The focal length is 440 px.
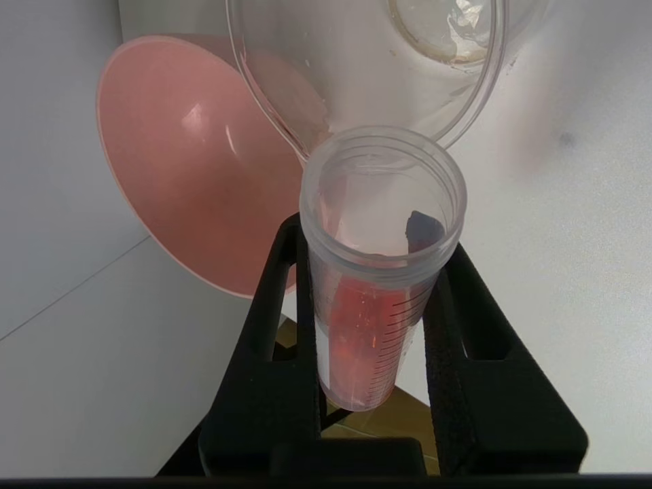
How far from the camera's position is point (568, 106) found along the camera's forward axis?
0.192 m

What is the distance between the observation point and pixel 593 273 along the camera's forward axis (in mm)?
229

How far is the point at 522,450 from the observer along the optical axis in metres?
0.063

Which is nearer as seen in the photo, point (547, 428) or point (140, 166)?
point (547, 428)

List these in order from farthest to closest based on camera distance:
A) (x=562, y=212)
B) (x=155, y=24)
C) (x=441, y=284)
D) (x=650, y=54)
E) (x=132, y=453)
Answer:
(x=132, y=453) → (x=155, y=24) → (x=562, y=212) → (x=650, y=54) → (x=441, y=284)

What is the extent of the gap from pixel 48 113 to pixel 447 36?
25.6 centimetres

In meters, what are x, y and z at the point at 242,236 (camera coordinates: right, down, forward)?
(-0.057, -0.005, 0.297)

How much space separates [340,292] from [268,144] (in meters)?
0.201

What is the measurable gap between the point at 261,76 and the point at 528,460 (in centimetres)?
12.4

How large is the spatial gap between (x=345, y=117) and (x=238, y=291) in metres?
0.123

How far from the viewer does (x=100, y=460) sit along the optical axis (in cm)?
51.7

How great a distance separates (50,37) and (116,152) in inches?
3.25

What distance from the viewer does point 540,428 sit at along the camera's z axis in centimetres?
6.6

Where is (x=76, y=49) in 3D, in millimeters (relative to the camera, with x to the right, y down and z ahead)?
(-163, -127, 283)

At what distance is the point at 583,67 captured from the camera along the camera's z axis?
181 mm

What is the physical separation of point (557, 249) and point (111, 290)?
390mm

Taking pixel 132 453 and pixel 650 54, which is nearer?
pixel 650 54

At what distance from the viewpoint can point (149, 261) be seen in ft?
1.511

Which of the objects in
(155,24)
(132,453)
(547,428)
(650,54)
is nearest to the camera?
(547,428)

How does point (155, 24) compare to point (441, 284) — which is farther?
point (155, 24)

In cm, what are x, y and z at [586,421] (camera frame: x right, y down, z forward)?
(17.3, 11.7, 28.8)

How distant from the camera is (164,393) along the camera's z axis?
1.993 feet

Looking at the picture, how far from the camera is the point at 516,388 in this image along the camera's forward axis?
0.235 ft
